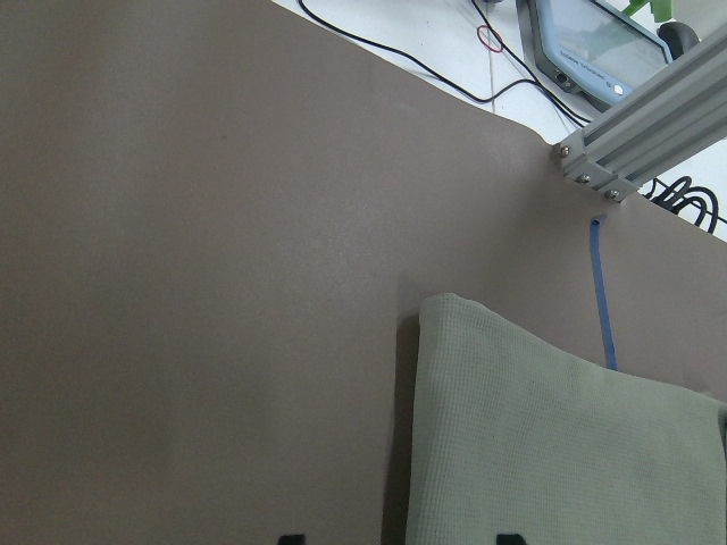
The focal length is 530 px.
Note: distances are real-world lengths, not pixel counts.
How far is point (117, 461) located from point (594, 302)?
0.312 meters

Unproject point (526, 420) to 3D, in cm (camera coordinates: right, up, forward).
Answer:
(9.0, -8.1, 29.4)

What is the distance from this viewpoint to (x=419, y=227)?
314 mm

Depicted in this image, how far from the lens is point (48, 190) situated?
0.216 meters

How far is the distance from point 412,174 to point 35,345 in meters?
0.222

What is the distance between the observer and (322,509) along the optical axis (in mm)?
220

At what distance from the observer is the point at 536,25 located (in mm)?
703

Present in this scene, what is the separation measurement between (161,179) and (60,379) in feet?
0.322

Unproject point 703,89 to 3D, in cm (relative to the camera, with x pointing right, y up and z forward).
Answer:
(20.9, 11.5, 32.3)

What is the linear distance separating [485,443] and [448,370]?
0.143 feet

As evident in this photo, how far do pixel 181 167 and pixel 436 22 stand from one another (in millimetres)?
466

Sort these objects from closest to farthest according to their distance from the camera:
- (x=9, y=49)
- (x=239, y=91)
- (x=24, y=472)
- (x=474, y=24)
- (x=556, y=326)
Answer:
1. (x=24, y=472)
2. (x=9, y=49)
3. (x=239, y=91)
4. (x=556, y=326)
5. (x=474, y=24)

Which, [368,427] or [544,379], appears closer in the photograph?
[368,427]

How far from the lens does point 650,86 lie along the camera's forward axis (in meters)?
0.348

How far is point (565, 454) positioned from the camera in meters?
0.299

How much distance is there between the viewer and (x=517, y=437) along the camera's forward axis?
28.7 cm

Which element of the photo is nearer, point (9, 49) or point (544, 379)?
point (9, 49)

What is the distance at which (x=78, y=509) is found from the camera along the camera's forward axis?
0.588 feet

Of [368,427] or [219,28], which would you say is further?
[219,28]

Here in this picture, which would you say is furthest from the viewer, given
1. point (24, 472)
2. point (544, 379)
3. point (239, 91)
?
point (544, 379)

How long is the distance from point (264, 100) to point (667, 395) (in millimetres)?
331

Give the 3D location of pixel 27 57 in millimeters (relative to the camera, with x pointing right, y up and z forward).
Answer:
(-150, 98, 234)

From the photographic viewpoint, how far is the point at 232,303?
236 millimetres
